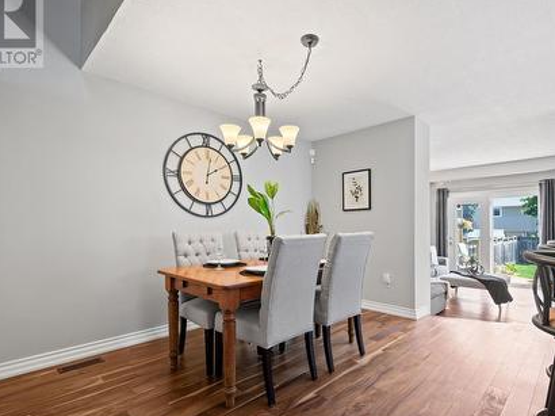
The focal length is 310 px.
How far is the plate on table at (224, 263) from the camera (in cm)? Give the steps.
Edges: (203, 263), (245, 263)
True size ≈ 35.6 cm
Size in pixels = 245 - 203 = 42 px
Distance = focal length * true size / size in pixels = 310 * 35.6 / 42 = 262.8 cm
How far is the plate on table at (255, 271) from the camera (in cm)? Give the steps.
Edges: (241, 270), (267, 270)
True size ≈ 18.5 cm
Size in pixels = 267 - 241 = 26 px
Distance = focal length * true size / size in pixels = 310 * 18.5 / 26 = 220.6 cm
